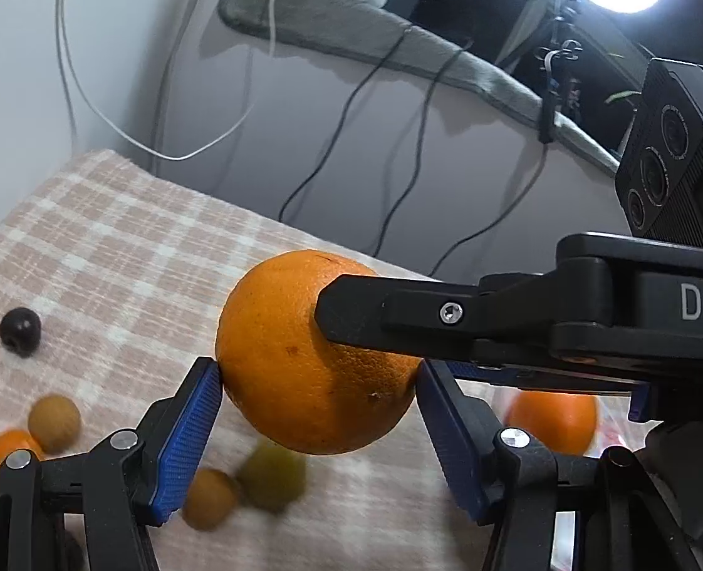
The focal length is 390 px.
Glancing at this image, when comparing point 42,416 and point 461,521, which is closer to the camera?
point 42,416

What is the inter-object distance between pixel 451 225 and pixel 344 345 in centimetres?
44.8

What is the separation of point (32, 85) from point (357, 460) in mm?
311

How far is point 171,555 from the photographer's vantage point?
0.393ft

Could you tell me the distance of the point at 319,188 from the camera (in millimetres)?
479

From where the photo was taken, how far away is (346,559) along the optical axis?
0.497ft

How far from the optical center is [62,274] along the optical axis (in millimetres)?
185

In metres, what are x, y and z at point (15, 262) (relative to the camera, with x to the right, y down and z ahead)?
(-0.203, -0.011, 0.169)

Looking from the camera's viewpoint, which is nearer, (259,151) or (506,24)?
(259,151)

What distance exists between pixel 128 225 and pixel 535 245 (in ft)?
1.747

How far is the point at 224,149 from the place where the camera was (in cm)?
44.2

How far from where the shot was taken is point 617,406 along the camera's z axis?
0.346 m

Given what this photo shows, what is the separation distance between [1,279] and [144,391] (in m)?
0.116

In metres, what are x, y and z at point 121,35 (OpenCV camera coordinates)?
(-0.199, -0.219, 0.242)

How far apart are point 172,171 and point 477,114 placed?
1.302 ft

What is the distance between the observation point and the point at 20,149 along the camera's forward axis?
0.178 meters

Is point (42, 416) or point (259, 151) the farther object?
point (259, 151)

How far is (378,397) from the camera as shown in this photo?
107 millimetres

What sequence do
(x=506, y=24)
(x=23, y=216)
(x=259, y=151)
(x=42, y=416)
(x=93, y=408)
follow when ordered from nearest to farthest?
(x=42, y=416) < (x=93, y=408) < (x=23, y=216) < (x=259, y=151) < (x=506, y=24)

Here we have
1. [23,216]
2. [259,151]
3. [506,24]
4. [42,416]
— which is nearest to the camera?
[42,416]

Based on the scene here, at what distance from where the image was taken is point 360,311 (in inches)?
3.64

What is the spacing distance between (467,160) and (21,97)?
47.1 centimetres

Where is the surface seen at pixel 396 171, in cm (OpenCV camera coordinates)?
(5.8, -14.2, 46.8)
